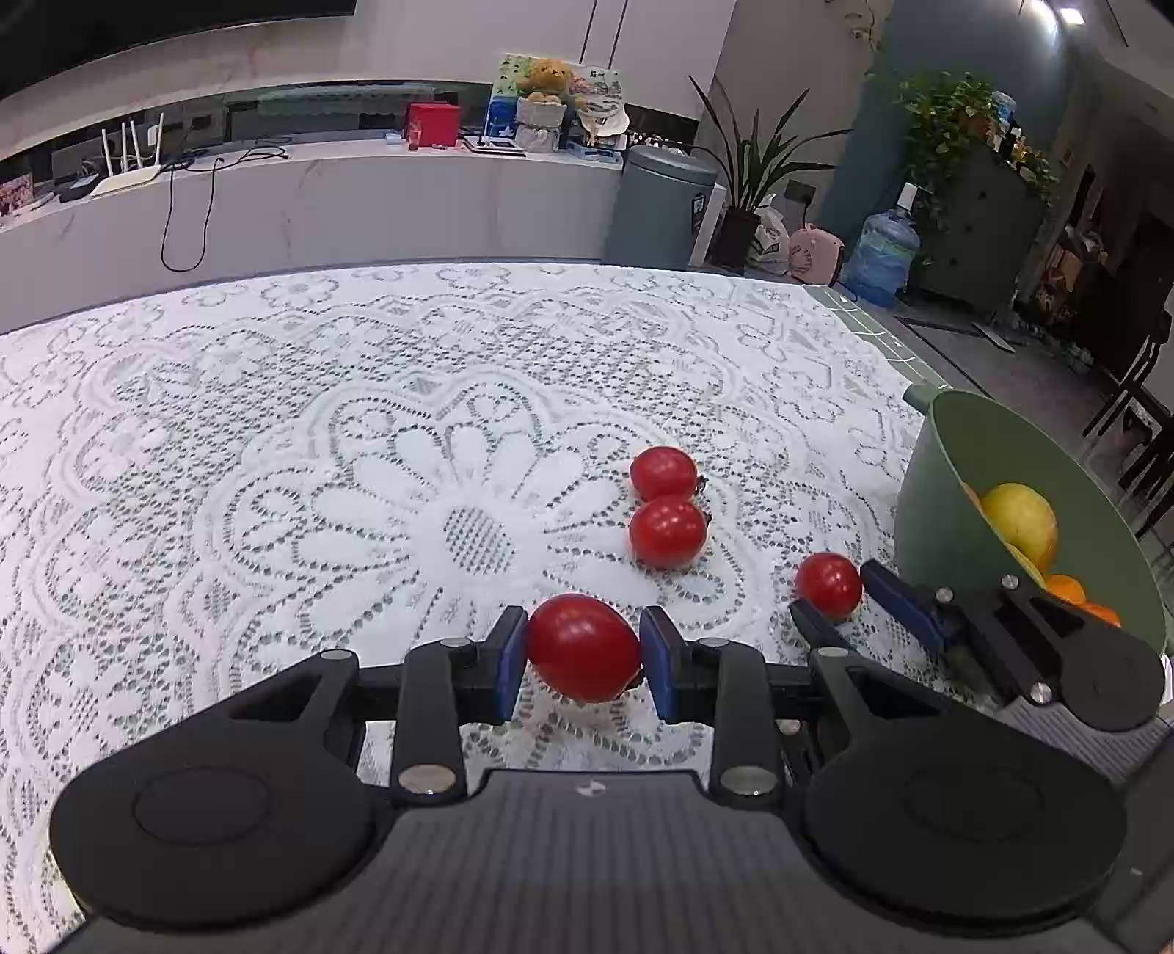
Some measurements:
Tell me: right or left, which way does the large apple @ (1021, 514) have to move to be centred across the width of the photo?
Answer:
left
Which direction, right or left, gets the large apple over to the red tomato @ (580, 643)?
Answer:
left
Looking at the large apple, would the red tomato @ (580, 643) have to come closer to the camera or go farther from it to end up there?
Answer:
farther
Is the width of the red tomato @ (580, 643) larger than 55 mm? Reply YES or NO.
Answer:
NO
